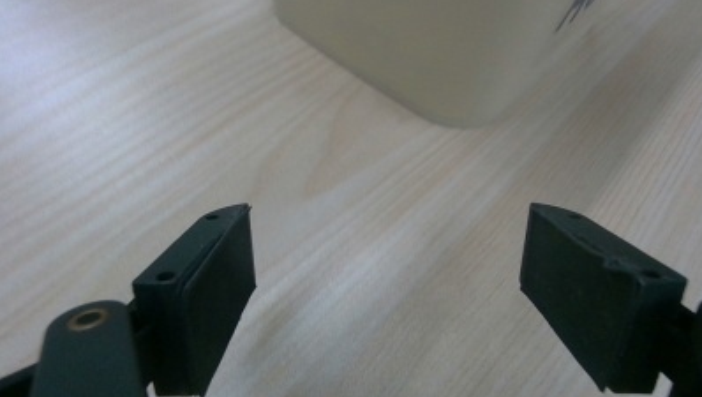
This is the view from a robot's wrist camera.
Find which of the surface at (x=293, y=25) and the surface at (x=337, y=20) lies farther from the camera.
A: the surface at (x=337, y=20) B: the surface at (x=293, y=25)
B
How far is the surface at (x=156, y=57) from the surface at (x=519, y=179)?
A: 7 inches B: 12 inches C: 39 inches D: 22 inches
A
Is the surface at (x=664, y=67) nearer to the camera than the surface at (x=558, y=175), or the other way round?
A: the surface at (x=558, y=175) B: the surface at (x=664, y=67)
A
